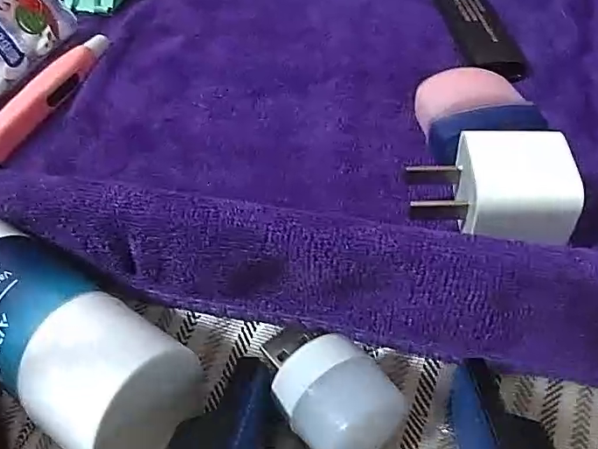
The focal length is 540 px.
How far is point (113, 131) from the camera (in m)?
0.179
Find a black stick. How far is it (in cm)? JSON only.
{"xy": [474, 17], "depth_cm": 20.3}
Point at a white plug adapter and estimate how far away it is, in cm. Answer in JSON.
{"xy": [518, 187], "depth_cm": 12.7}
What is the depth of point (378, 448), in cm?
10.8
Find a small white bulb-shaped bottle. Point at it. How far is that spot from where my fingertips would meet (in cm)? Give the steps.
Where the fingertips would meet: pixel (366, 383), depth ≈ 12.9 cm
Small white bulb-shaped bottle: pixel (343, 410), depth ≈ 10.4 cm
Forward = object depth - fingertip depth = 10.4 - 12.9 = -2.5 cm
Right of the fingertips ≈ -0.5 cm
Down from the fingertips ≈ -0.1 cm
Straight-line distance = √(forward² + right² + down²) = √((-2.5)² + (-0.5)² + (-0.1)²) = 2.6 cm
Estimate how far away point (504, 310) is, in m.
0.110
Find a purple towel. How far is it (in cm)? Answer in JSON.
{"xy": [316, 183], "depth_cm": 16.0}
